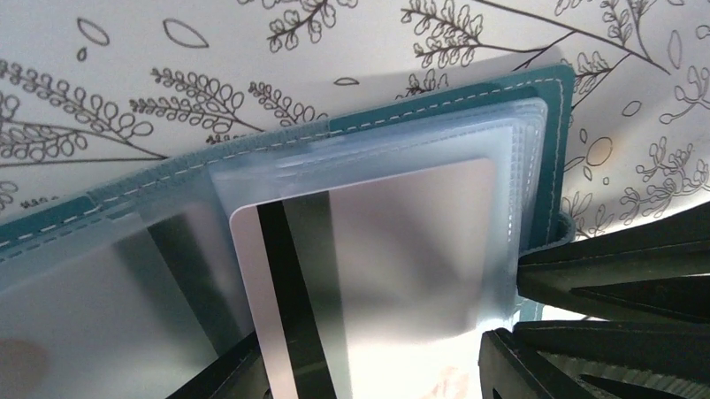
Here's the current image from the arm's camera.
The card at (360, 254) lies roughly 3.1 centimetres from the fingertips.
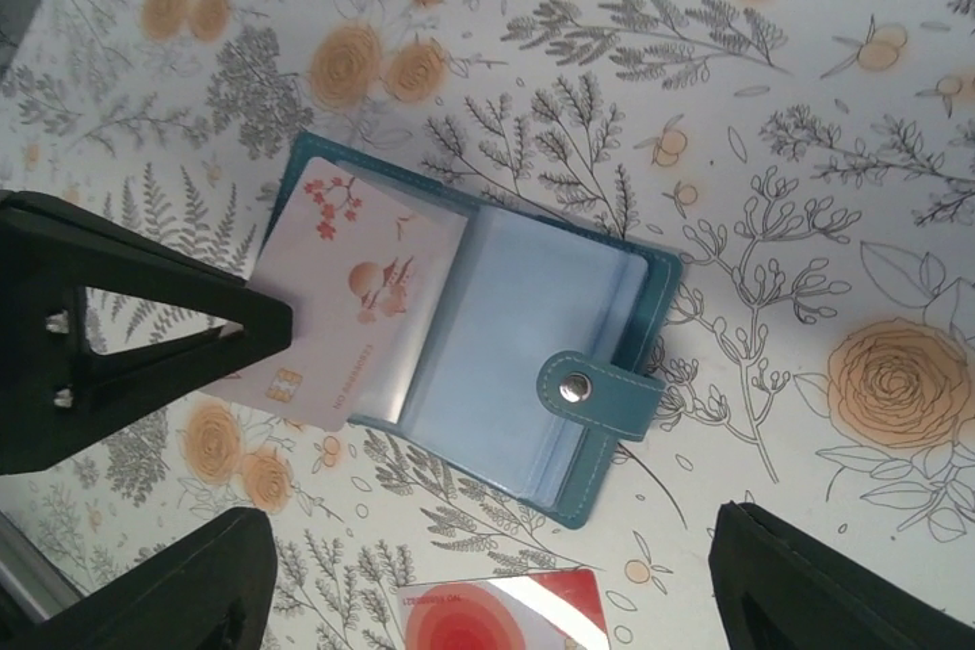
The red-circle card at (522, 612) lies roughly 14.3 centimetres from the fingertips.
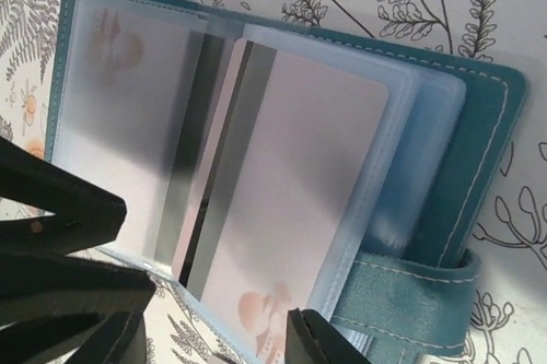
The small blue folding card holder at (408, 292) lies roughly 4.7 centimetres from the fingertips.
